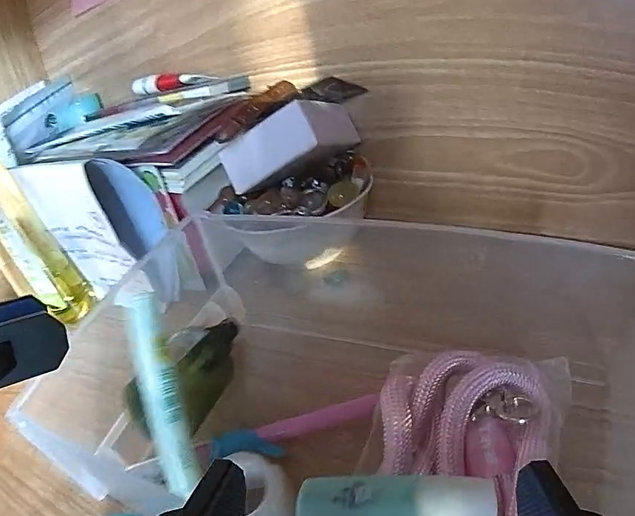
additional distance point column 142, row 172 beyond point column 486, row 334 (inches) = 3
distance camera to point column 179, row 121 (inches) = 11
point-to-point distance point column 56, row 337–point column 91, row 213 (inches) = 7
